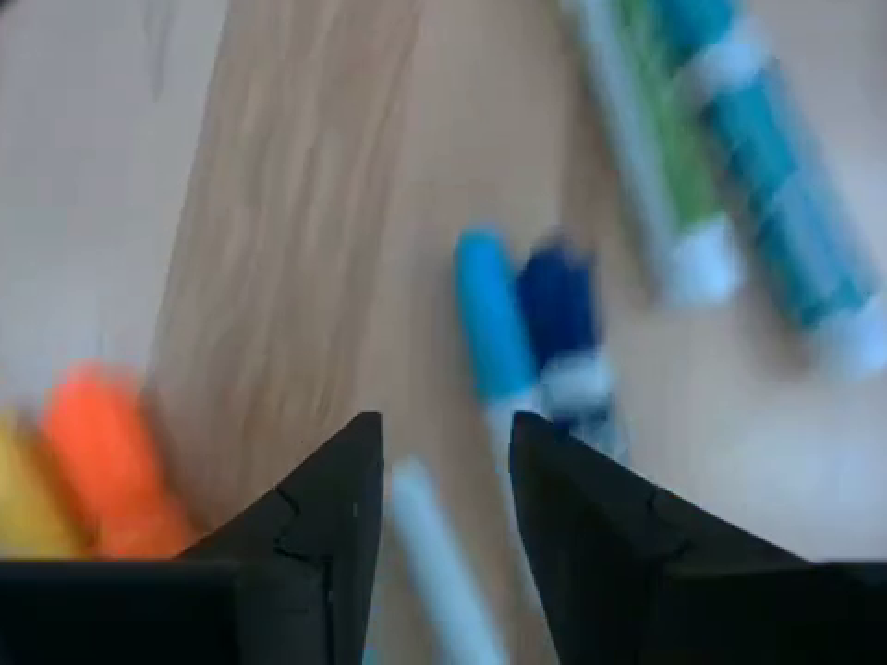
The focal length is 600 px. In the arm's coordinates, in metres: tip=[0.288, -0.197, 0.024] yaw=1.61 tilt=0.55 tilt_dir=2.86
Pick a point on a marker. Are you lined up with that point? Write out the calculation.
Marker: pixel (808, 248)
Going straight down, the gripper lands at: (411, 442)
Gap right in the image ≈ 0.099 m
Gap up in the image ≈ 0.047 m
Image right, in the arm's axes = (cos(yaw), sin(yaw)) = (cos(1.61), sin(1.61)) = (-0.039, 0.999)
Image up, in the arm's axes = (-sin(yaw), cos(yaw)) = (-0.999, -0.039)
Move = gap right × image right + gap up × image up = 0.099 × (-0.039, 0.999) + 0.047 × (-0.999, -0.039) = (-0.051, 0.097) m
New position = tip + move = (0.288, -0.197) + (-0.051, 0.097) = (0.237, -0.100) m
Distance to move = √((-0.051)² + 0.097²) = 0.110 m
Lined up (within 0.02 m)? 0.110 ≥ 0.02, so no
